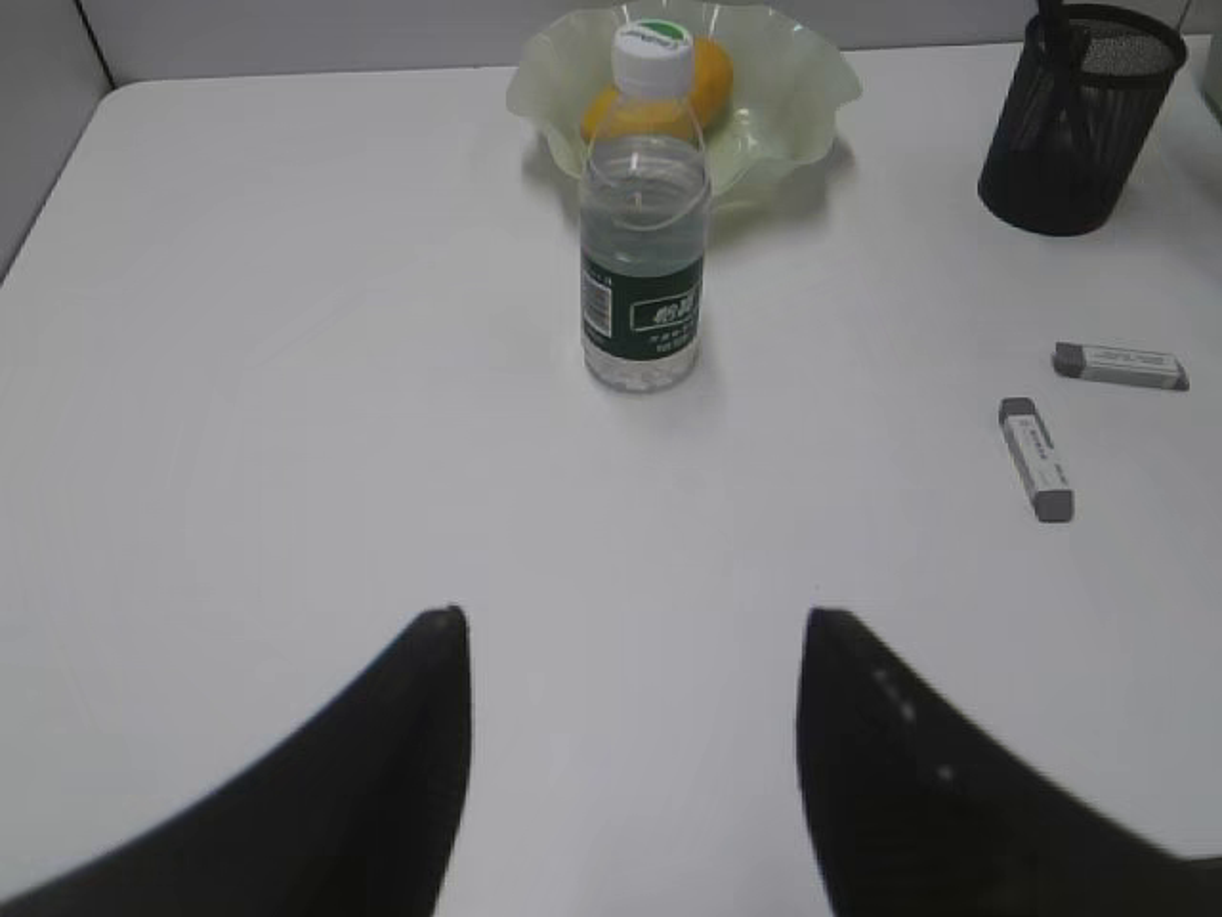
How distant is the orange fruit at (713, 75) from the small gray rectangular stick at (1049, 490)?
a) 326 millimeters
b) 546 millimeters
a) 326 millimeters
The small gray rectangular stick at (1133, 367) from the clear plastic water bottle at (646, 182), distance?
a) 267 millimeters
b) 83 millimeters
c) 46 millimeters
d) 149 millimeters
a) 267 millimeters
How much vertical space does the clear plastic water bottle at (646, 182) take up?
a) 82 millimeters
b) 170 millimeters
b) 170 millimeters
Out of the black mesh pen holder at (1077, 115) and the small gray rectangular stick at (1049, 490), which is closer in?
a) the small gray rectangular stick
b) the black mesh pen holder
a) the small gray rectangular stick
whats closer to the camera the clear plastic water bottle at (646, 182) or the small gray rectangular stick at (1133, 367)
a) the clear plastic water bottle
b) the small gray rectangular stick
a) the clear plastic water bottle
